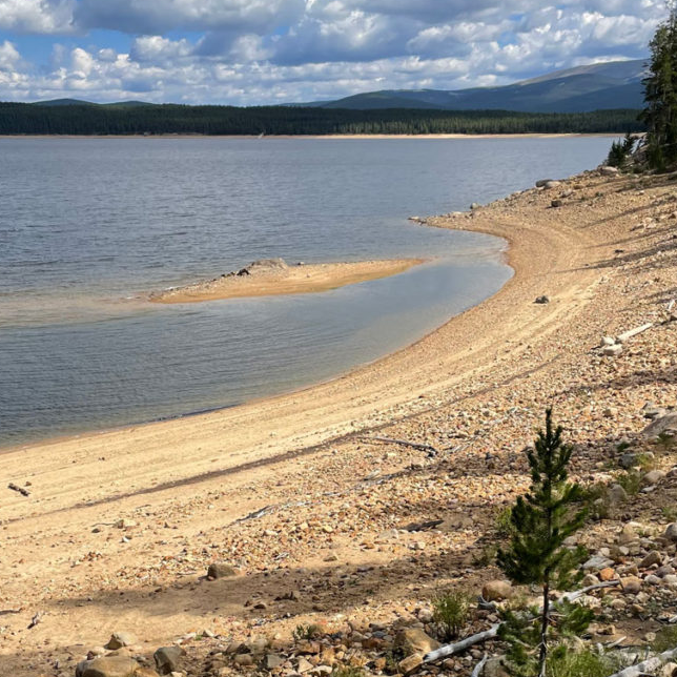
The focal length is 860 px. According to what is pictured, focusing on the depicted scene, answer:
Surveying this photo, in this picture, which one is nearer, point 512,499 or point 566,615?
point 566,615

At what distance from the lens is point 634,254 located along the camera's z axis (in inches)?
1573

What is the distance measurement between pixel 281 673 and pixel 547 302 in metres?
27.0

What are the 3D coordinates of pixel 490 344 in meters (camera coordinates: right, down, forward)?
(5.13, 0.18, 28.86)

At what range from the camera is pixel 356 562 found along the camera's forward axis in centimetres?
1173

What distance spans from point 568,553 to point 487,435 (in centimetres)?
1034

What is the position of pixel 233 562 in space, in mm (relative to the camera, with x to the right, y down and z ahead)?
(-1496, 3203, 12693)

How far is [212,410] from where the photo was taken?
25.7 metres

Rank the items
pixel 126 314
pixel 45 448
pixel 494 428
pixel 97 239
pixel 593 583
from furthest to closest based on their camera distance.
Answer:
1. pixel 97 239
2. pixel 126 314
3. pixel 45 448
4. pixel 494 428
5. pixel 593 583

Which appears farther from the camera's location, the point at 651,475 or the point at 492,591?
the point at 651,475

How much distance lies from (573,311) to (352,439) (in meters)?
14.5

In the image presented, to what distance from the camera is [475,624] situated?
9053 mm

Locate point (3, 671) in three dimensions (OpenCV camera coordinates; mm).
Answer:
(-3883, 3839, 10449)

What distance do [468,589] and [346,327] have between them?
2596 cm

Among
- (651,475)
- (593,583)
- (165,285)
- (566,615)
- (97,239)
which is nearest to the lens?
(566,615)

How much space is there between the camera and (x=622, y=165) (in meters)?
78.0

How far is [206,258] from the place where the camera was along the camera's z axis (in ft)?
178

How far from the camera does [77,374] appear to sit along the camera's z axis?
29570mm

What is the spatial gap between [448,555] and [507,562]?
15.0 ft

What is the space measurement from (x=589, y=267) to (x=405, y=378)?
1825 cm

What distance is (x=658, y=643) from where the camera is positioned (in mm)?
7603

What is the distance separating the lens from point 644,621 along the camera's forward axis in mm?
8369

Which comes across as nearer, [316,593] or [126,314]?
[316,593]
